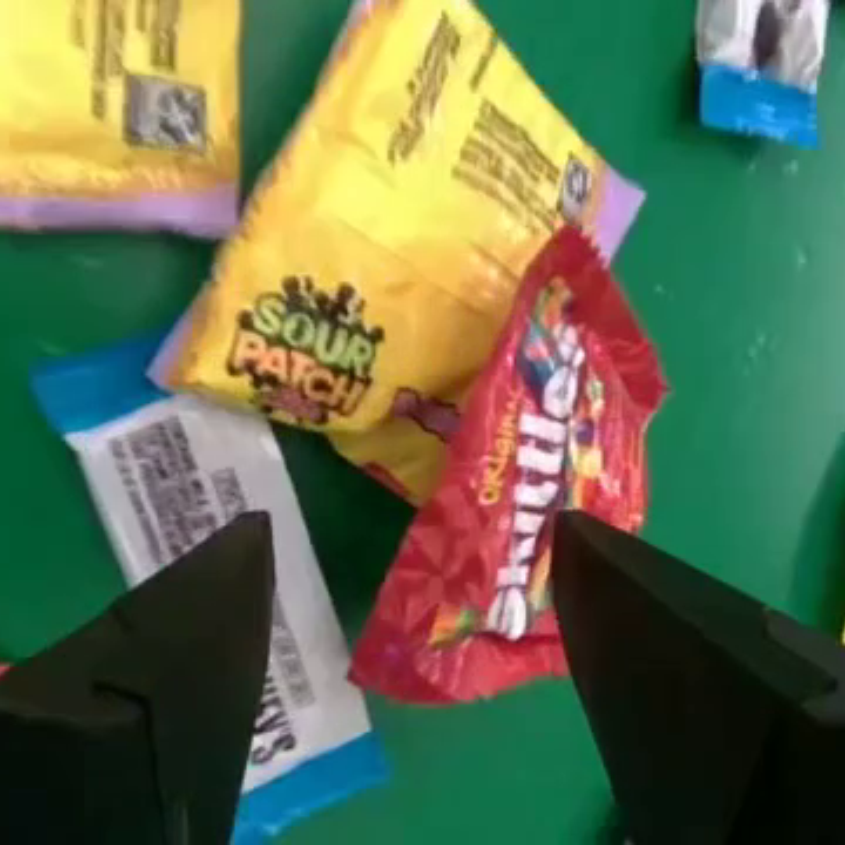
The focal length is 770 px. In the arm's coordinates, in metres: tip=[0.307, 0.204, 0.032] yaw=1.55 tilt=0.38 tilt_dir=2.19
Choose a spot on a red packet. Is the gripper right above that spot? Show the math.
Red packet: pixel (531, 480)
Spot straight below the gripper: (340, 495)
Offset right in the image: about 0.026 m
Offset up in the image: about 0.007 m
Image right, in the arm's axes = (cos(yaw), sin(yaw)) = (cos(1.55), sin(1.55)) = (0.021, 1.000)
Image up, in the arm's axes = (-sin(yaw), cos(yaw)) = (-1.000, 0.021)
Move = offset right * image right + offset up * image up = 0.026 * (0.021, 1.000) + 0.007 * (-1.000, 0.021) = (-0.006, 0.026) m
Goal = tip + move = (0.307, 0.204) + (-0.006, 0.026) = (0.301, 0.230) m
Distance to move = sqrt((-0.006)^2 + 0.026^2) = 0.027 m
Lined up (within 0.02 m)? 0.027 >= 0.02, so no
